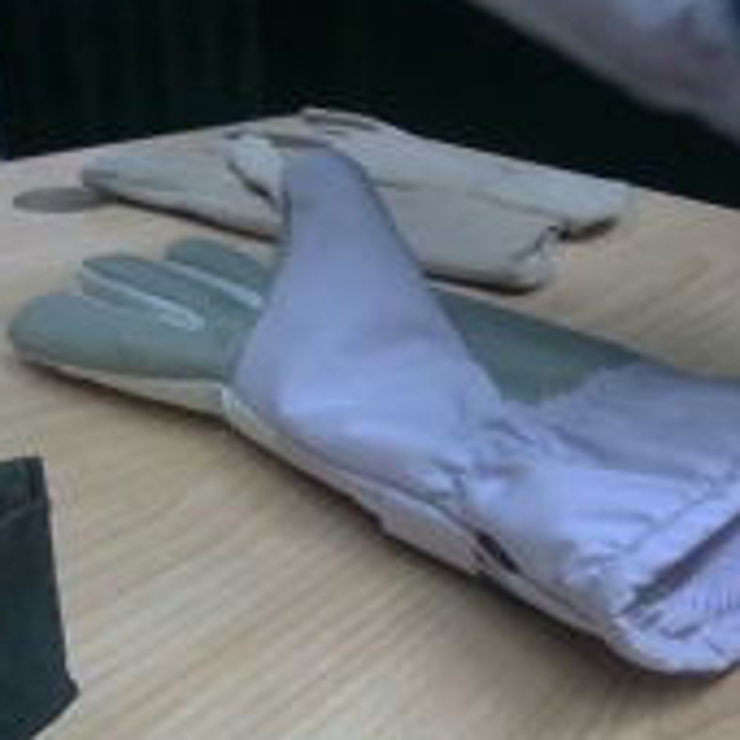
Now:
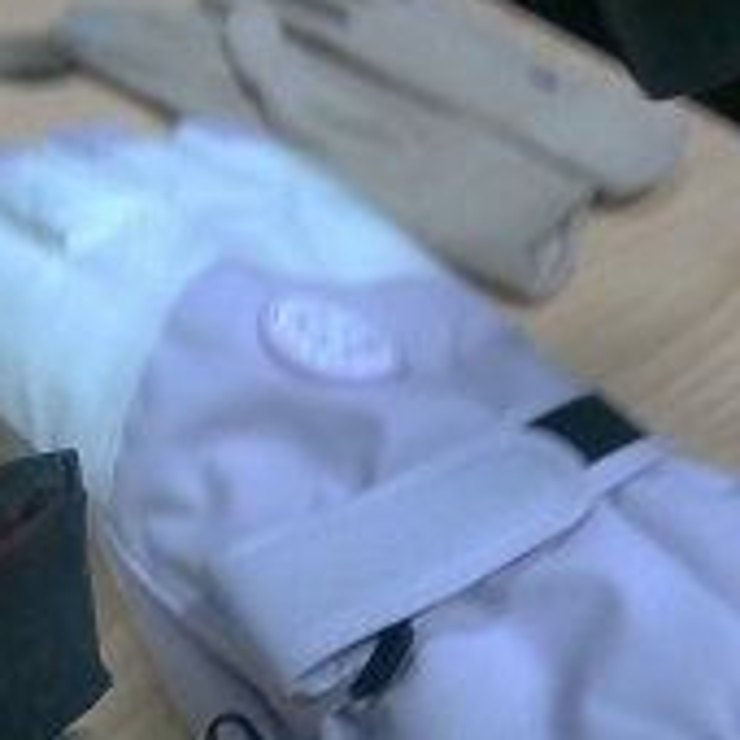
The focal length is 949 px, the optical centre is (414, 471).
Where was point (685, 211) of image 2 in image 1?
[643, 237]
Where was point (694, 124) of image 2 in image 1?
[636, 191]
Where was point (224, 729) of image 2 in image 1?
moved
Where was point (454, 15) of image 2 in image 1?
[419, 141]
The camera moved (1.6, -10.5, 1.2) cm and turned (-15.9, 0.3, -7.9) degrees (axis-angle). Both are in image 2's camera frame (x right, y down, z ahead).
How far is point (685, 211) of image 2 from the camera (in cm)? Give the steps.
Match in image 1: (643, 237)
Lens distortion: small
Without the rotation = (643, 237) rotated by (15.9, -0.3, 7.9) degrees = (716, -30)
Parallax in y = -30 − 211 = -241 px
Pixels from centre = -30 − 471 = -501 px
Depth = (focal length × move down − pixels from centre × move ahead) ÷ parallax = (949 × (-10.5) − (-501) × 1.2) ÷ (-241) = (-9964.5 − (-601.2)) ÷ (-241) = -9363.3 ÷ (-241) = 38.9 cm
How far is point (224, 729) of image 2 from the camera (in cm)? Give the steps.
Match in image 1: it moved, so can't triangulate
Depth ≈ 16.7 cm
